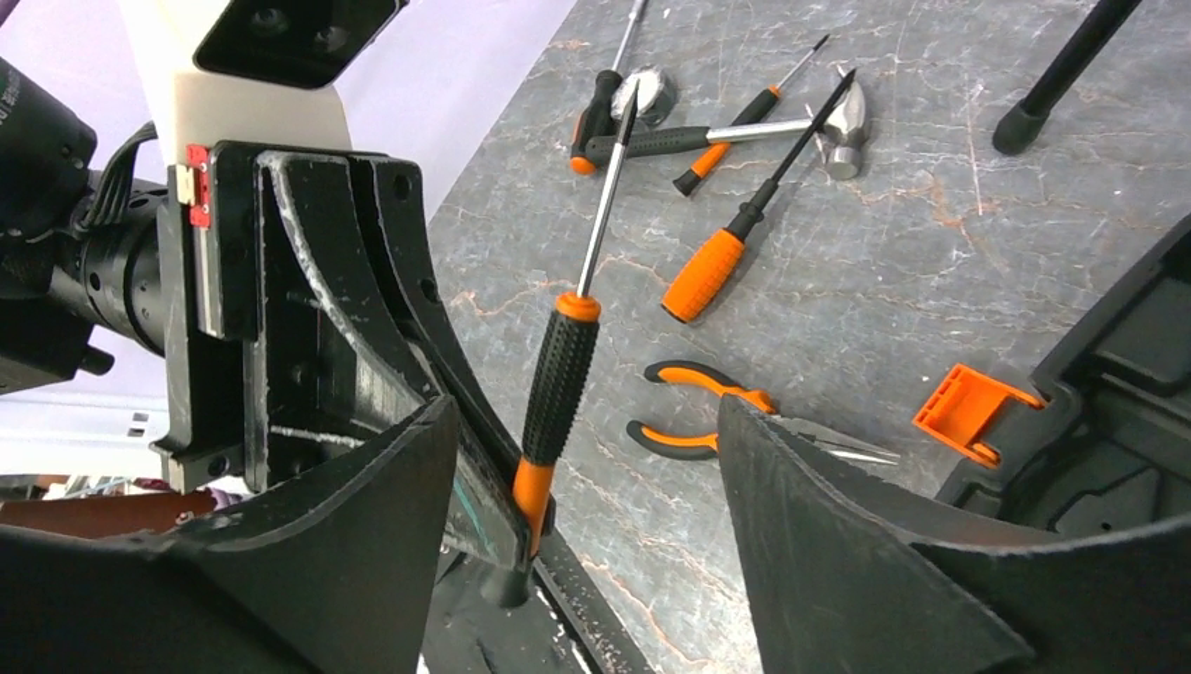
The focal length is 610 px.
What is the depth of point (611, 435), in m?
0.417
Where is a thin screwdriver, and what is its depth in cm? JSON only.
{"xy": [572, 329], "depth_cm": 14.5}
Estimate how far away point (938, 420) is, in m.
0.288
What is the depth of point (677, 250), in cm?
43.5
